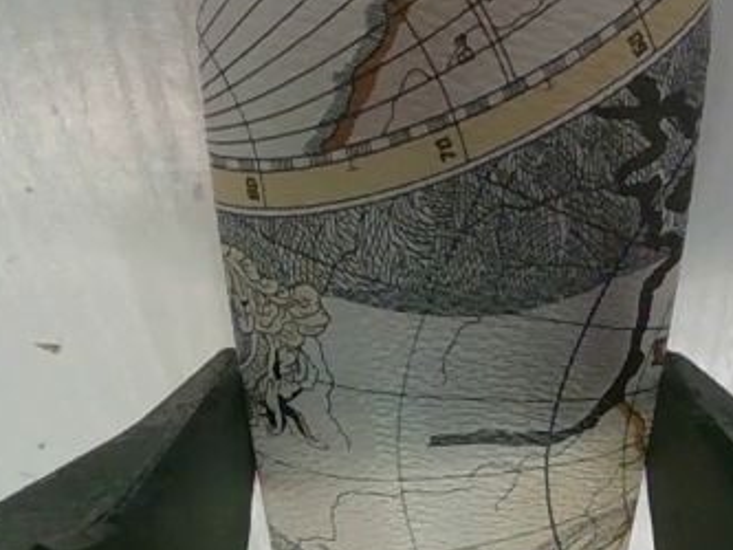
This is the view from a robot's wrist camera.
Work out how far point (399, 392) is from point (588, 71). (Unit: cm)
4.7 centimetres

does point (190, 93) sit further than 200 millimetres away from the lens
No

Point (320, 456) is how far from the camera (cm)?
13.1 centimetres

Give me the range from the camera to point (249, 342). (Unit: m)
0.130 metres

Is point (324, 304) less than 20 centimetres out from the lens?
Yes

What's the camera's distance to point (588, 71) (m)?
0.103 metres

